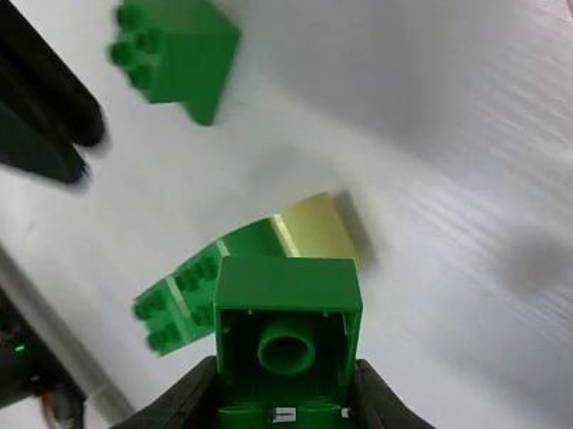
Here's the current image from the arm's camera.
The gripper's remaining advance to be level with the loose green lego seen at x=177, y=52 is 13.1 centimeters.
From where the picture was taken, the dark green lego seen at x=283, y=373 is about 12.6 centimeters away.
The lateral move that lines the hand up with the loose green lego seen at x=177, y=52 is 4.6 centimeters left.
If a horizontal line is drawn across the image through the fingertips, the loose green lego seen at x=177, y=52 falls above it.
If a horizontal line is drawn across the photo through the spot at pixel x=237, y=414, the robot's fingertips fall above it.
